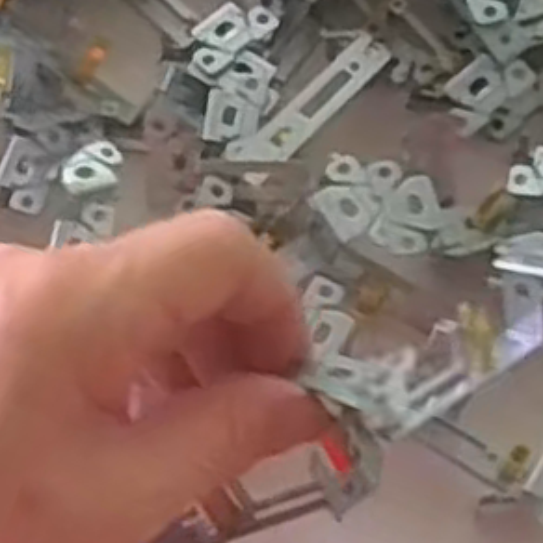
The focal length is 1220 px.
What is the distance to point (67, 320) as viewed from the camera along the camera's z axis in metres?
0.252

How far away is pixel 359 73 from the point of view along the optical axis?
1.350 ft

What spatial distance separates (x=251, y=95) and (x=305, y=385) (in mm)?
141

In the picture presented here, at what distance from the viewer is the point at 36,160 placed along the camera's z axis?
401mm

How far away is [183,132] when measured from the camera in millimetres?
415

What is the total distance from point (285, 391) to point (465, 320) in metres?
0.069

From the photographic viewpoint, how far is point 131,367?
270mm

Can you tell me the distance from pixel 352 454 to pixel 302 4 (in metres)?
0.206

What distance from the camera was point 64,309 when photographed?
0.252 meters

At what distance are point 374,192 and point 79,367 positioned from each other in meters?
0.158

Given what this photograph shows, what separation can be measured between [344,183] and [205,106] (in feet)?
0.200

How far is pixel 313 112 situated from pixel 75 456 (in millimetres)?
186

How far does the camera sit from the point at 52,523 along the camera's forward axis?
0.846 ft

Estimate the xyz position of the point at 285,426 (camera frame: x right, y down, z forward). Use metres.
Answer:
(0.003, 0.038, 0.296)

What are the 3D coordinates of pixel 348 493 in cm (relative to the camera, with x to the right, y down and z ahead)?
(1.9, 5.4, 29.7)

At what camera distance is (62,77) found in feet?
1.396

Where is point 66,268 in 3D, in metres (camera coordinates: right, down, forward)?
(-0.044, -0.001, 0.258)

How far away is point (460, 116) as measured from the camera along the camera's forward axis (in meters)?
0.415
